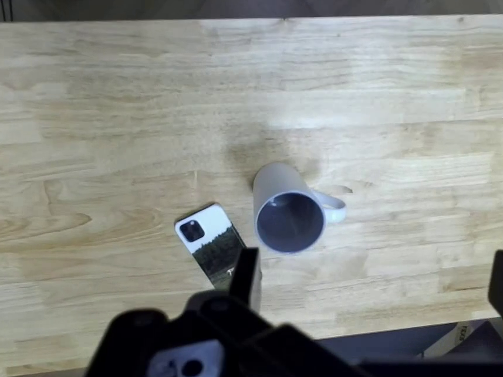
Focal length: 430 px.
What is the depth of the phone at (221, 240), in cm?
63.2
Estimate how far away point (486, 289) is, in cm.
76.5
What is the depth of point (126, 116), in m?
0.544
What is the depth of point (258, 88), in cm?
55.5
